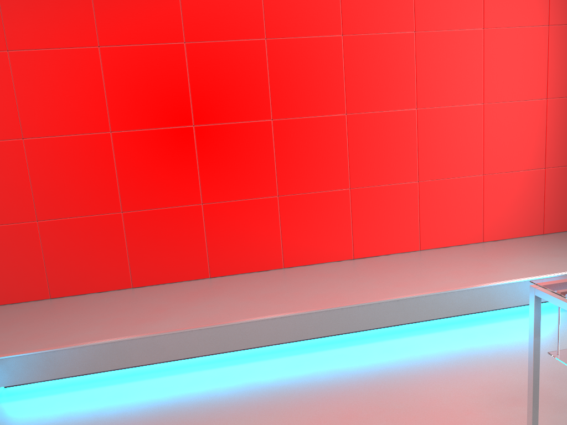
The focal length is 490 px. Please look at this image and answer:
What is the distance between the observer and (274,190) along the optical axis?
128 inches

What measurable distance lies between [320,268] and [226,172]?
2.93 feet

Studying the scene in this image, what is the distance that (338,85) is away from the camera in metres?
3.21

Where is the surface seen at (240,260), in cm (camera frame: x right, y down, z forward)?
(-29, 32, 328)

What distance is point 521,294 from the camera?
2.81 m

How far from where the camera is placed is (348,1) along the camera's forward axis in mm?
3129

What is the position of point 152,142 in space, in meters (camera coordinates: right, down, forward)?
(-0.81, -0.43, 3.05)

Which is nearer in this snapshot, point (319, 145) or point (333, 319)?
point (333, 319)

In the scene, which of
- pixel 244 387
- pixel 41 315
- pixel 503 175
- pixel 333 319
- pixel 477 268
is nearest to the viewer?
pixel 244 387

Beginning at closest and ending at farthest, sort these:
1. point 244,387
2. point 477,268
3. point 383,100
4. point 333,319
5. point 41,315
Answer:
point 244,387 → point 333,319 → point 41,315 → point 477,268 → point 383,100

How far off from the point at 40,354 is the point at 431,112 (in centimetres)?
276

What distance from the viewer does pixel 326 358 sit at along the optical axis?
258cm

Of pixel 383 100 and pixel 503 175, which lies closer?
pixel 383 100

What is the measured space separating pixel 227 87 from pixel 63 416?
201 centimetres

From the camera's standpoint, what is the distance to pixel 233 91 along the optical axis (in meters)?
3.09

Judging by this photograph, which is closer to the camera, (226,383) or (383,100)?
(226,383)

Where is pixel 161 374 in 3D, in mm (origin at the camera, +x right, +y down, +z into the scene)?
(-629, 841, 2542)

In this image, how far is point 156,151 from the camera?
3.06 m

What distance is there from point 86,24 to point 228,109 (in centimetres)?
95

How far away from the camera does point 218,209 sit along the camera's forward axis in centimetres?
320

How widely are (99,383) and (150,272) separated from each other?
2.75 feet

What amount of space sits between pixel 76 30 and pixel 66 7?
0.43 feet

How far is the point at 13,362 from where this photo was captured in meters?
2.33
